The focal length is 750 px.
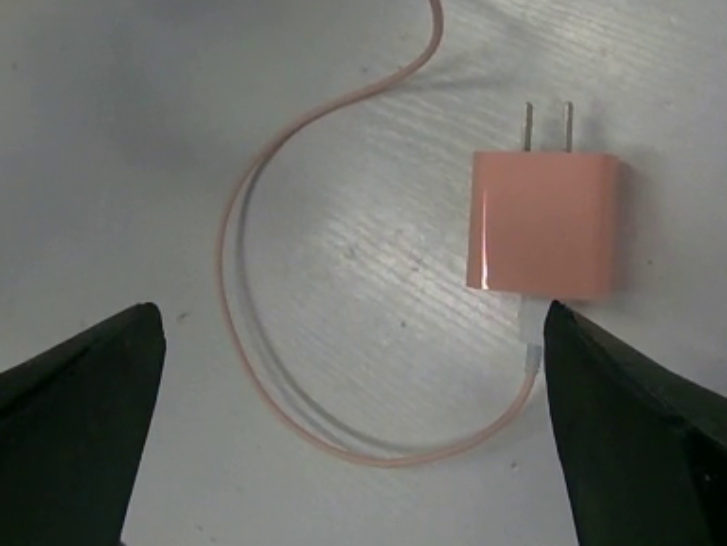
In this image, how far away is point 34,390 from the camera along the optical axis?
99 mm

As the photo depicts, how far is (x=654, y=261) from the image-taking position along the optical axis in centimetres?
22.5

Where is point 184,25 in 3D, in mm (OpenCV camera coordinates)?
(-73, -101, 297)

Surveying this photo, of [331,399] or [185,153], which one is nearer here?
[331,399]

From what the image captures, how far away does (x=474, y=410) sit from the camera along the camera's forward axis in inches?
10.10

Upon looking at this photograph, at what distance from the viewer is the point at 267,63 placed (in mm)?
281

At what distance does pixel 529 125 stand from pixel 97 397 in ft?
0.553

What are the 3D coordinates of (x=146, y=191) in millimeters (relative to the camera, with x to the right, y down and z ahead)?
(-92, -35, 315)

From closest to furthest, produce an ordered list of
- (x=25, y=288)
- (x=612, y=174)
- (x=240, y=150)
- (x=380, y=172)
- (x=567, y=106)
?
(x=612, y=174), (x=567, y=106), (x=380, y=172), (x=240, y=150), (x=25, y=288)

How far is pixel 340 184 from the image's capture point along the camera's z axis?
272mm

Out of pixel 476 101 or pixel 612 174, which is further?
pixel 476 101

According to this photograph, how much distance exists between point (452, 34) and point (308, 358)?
0.424 ft

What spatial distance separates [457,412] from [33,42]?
0.254 metres

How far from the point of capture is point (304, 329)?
285mm

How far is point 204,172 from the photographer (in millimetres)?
300

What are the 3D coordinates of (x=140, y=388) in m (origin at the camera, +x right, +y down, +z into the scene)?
(-0.040, 0.021, 0.137)

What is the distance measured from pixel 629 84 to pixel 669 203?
38mm

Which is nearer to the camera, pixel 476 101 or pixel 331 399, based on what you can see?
pixel 476 101

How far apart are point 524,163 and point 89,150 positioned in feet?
0.673

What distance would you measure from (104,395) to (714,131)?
7.18 inches

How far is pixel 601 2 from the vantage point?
0.224m

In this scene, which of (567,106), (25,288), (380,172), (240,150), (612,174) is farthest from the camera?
(25,288)

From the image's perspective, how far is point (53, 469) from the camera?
0.336ft
